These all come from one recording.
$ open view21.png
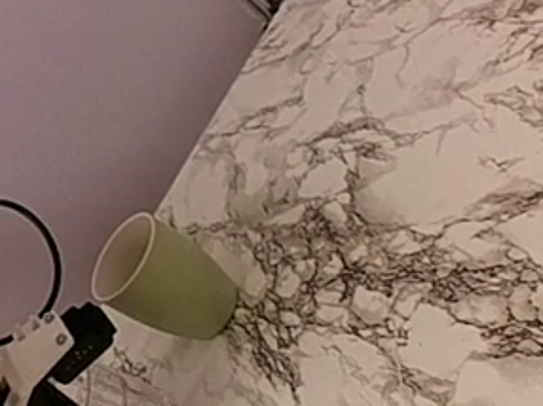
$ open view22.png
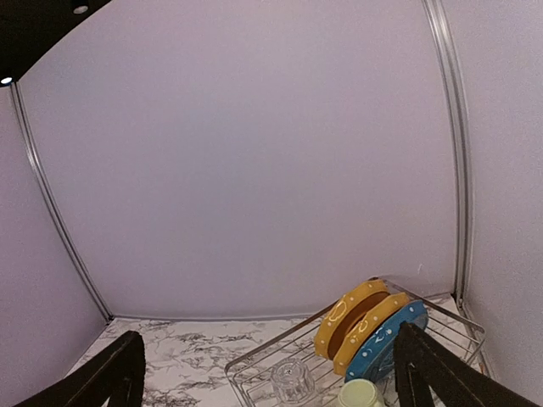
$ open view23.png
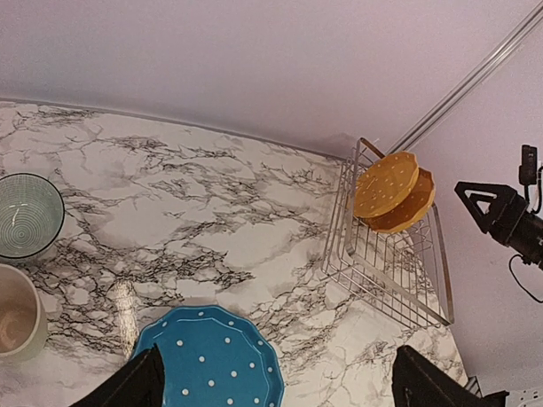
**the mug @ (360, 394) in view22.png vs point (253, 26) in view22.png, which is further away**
The more distant is point (253, 26) in view22.png.

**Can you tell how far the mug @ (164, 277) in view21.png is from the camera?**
I'd estimate 49.3cm.

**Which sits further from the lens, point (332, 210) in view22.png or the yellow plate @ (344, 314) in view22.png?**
I think point (332, 210) in view22.png.

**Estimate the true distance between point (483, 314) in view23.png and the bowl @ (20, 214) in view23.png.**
Approximately 99.1cm.

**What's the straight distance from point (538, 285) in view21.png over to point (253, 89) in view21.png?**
That's roughly 46.2cm.

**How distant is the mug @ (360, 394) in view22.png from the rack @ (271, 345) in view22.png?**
About 34.8cm, straight-line.

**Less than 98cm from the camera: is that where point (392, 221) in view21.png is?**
Yes

